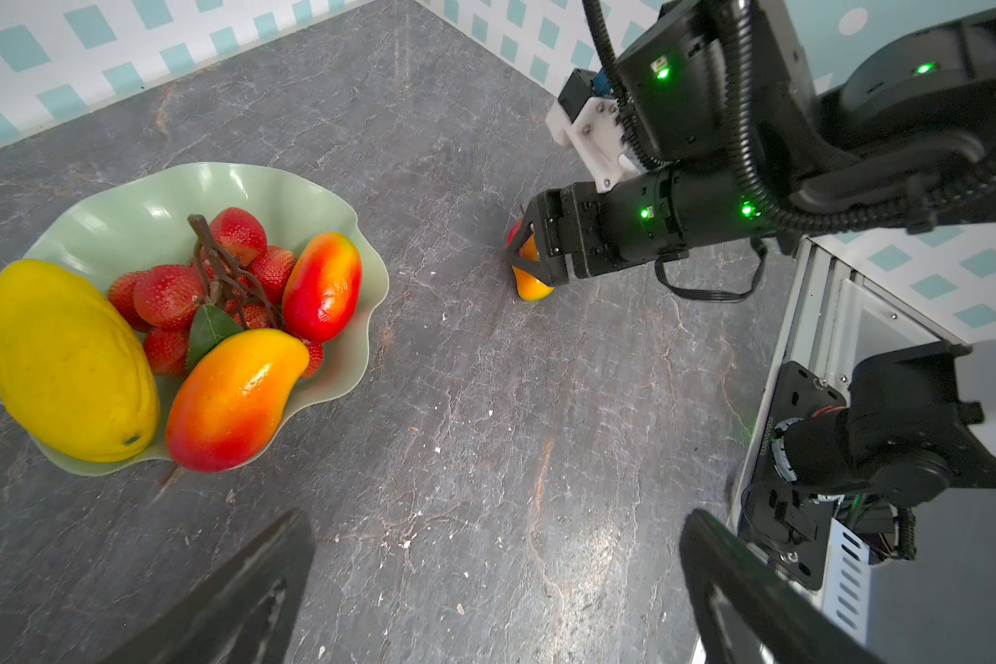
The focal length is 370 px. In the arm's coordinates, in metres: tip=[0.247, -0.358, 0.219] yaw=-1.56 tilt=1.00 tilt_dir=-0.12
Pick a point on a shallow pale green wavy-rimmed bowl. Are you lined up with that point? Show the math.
Shallow pale green wavy-rimmed bowl: at (121, 231)
Spot straight below the gripper: (435, 544)
Error right in the image ≈ -0.249 m
Error up in the image ≈ 0.190 m
Image right, in the arm's axes = (cos(yaw), sin(yaw)) = (cos(-1.56), sin(-1.56)) = (0.011, -1.000)
Image up, in the arm's axes = (-sin(yaw), cos(yaw)) = (1.000, 0.011)
Move = error right × image right + error up × image up = -0.249 × (0.011, -1.000) + 0.190 × (1.000, 0.011) = (0.187, 0.251) m
Target = tip + move = (0.247, -0.358) + (0.187, 0.251) = (0.434, -0.107) m
Length of the move = √(0.187² + 0.251²) = 0.313 m
Lined up (within 0.02 m)? 0.313 ≥ 0.02, so no
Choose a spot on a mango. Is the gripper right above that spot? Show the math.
Mango: at (227, 407)
Spot straight below the gripper: (435, 544)
Error right in the image ≈ -0.119 m
Error up in the image ≈ 0.058 m
Image right, in the arm's axes = (cos(yaw), sin(yaw)) = (cos(-1.56), sin(-1.56)) = (0.011, -1.000)
Image up, in the arm's axes = (-sin(yaw), cos(yaw)) = (1.000, 0.011)
Move = error right × image right + error up × image up = -0.119 × (0.011, -1.000) + 0.058 × (1.000, 0.011) = (0.057, 0.120) m
Target = tip + move = (0.247, -0.358) + (0.057, 0.120) = (0.304, -0.238) m
Length of the move = √(0.057² + 0.120²) = 0.133 m
Lined up (within 0.02 m)? 0.133 ≥ 0.02, so no
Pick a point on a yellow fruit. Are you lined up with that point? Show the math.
Yellow fruit: at (65, 356)
Spot straight below the gripper: (435, 544)
Error right in the image ≈ -0.199 m
Error up in the image ≈ 0.077 m
Image right, in the arm's axes = (cos(yaw), sin(yaw)) = (cos(-1.56), sin(-1.56)) = (0.011, -1.000)
Image up, in the arm's axes = (-sin(yaw), cos(yaw)) = (1.000, 0.011)
Move = error right × image right + error up × image up = -0.199 × (0.011, -1.000) + 0.077 × (1.000, 0.011) = (0.075, 0.200) m
Target = tip + move = (0.247, -0.358) + (0.075, 0.200) = (0.322, -0.158) m
Length of the move = √(0.075² + 0.200²) = 0.214 m
Lined up (within 0.02 m)? 0.214 ≥ 0.02, so no
